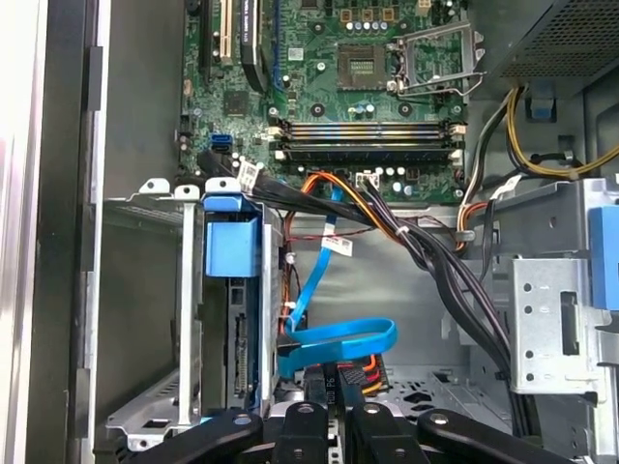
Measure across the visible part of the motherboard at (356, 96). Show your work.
Real size ≈ 24.6 cm
Edges: (183, 87), (465, 103)
Size in pixels = √((465 − 183)² + (103 − 87)²) = 282 px
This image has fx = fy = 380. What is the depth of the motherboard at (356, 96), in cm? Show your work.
Depth = focal length × real size / size in pixels = 380 × 24.6 / 282 = 33.1 cm
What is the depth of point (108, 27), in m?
0.187
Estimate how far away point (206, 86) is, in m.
0.339
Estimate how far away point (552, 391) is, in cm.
17.2
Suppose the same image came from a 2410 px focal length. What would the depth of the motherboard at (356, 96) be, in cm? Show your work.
Depth = focal length × real size / size in pixels = 2410 × 24.6 / 282 = 210.2 cm
